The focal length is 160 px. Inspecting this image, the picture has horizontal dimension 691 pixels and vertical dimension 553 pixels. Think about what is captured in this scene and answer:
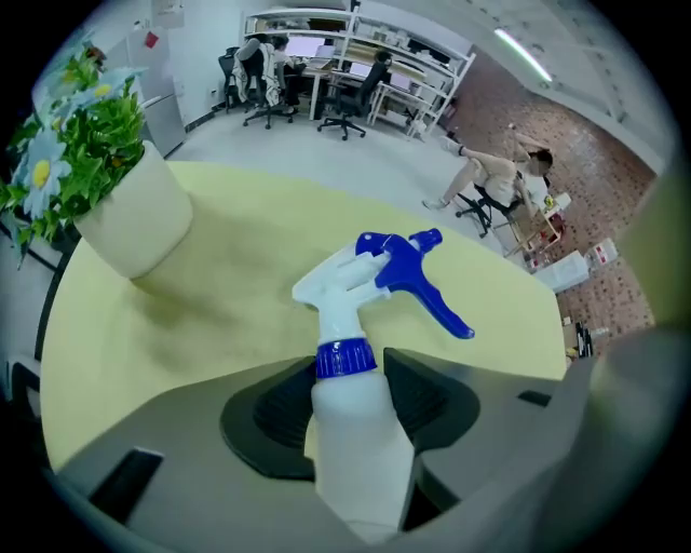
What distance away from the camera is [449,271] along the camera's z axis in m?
0.176

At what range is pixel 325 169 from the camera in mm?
1396

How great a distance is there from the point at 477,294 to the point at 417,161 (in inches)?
102.32

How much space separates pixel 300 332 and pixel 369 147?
242.3 centimetres

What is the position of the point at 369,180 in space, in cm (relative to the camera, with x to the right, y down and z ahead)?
(21.1, -90.8, 146.8)

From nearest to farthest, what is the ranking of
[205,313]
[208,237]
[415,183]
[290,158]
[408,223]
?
1. [205,313]
2. [208,237]
3. [408,223]
4. [290,158]
5. [415,183]

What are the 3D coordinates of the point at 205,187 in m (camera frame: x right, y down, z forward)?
(-0.166, -0.101, 0.141)

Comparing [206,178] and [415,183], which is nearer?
[206,178]

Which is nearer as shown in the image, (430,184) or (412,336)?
(412,336)

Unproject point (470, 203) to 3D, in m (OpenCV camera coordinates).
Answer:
(1.519, -0.874, 1.668)

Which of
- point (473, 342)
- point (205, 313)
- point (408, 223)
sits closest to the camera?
point (205, 313)

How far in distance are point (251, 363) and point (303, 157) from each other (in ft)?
6.061

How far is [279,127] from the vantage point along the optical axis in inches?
63.58

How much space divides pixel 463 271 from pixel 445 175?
277.0 centimetres

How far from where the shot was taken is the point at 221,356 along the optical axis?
8.8cm

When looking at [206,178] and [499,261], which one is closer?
[206,178]

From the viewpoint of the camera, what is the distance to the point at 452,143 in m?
1.114

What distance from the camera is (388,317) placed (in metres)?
0.135

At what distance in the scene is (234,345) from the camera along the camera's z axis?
0.094 m

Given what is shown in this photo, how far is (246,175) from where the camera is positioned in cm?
16.2

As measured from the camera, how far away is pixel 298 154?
1413 millimetres

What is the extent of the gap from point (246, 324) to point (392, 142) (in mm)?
3015

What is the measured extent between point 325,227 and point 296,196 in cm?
5.3
